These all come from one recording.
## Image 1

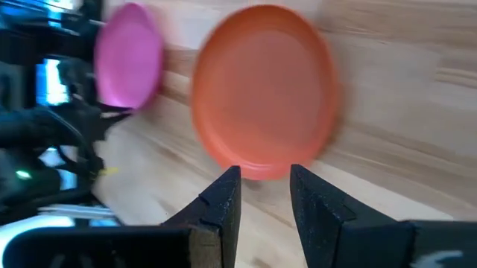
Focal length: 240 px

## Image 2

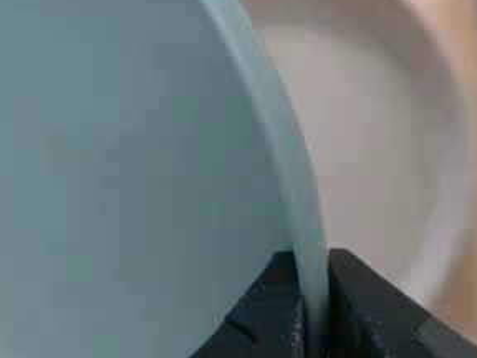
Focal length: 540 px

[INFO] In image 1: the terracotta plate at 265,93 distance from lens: 29.3 cm
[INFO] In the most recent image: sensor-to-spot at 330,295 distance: 8.9 cm
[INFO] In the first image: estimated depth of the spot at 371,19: 22.8 cm
